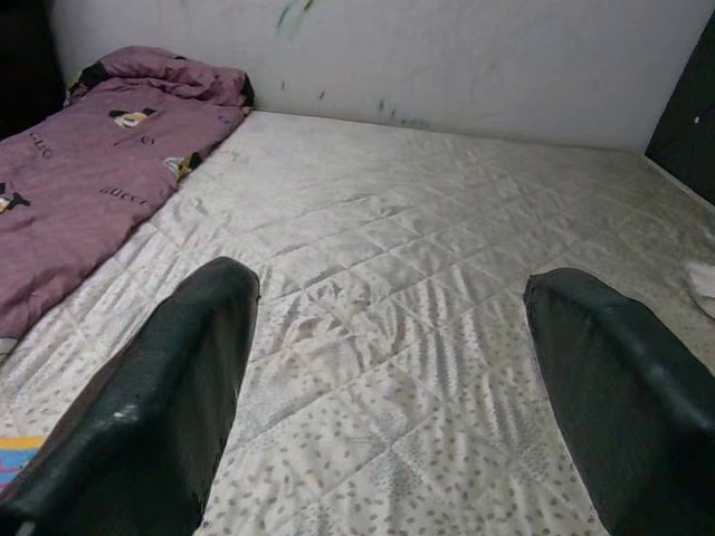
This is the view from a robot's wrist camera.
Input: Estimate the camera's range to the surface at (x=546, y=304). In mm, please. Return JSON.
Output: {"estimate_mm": 94}
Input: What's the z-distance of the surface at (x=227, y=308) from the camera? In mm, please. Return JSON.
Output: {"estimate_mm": 80}
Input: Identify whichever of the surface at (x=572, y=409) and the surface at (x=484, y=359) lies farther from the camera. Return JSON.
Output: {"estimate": "surface at (x=484, y=359)"}
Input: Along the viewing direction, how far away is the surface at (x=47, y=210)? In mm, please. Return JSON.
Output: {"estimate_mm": 782}
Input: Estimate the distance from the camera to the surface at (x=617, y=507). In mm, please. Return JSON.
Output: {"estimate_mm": 71}
